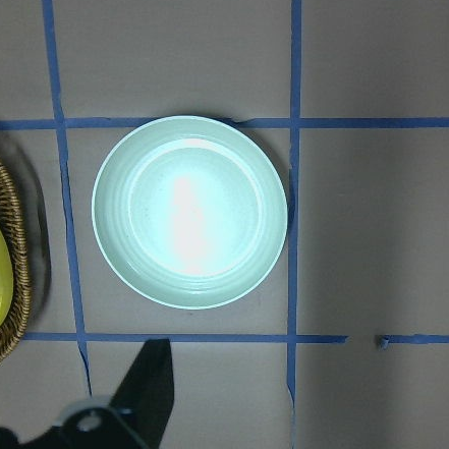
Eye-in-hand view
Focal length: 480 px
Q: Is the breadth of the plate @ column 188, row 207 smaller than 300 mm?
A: yes
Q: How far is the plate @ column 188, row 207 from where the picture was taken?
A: 49 cm
